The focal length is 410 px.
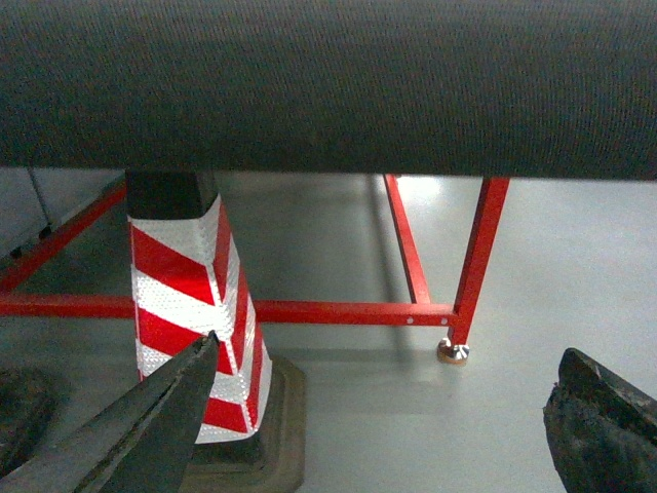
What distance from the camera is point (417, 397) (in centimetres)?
92.7

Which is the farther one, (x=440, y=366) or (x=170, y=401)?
(x=440, y=366)

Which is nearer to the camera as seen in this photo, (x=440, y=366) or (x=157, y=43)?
(x=157, y=43)

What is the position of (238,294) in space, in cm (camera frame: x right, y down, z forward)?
(-16.2, 6.6, 68.4)

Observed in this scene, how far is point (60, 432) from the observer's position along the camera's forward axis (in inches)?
31.96

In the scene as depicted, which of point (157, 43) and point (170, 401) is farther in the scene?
point (157, 43)

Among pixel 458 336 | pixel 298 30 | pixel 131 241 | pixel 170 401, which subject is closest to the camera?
pixel 170 401

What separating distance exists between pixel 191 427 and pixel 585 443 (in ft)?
0.271

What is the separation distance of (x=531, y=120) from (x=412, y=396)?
2.888ft

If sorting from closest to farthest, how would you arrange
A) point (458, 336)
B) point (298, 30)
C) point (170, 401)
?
point (170, 401), point (298, 30), point (458, 336)

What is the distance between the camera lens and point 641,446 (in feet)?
0.235

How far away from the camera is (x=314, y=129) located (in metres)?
0.140

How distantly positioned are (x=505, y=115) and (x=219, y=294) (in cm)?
52.3

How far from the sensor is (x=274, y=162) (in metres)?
0.152

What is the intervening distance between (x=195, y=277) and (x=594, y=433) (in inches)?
21.86

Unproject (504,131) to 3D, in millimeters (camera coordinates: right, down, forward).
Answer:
(57, -42, 139)

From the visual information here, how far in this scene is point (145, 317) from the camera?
602 millimetres

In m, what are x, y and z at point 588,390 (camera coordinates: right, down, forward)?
(0.053, 0.029, 0.085)

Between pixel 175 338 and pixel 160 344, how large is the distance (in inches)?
1.02

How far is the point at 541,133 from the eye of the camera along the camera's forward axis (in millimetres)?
140

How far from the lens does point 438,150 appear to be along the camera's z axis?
0.144 m

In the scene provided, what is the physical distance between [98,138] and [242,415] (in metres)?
0.631

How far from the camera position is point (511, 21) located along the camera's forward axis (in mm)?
125
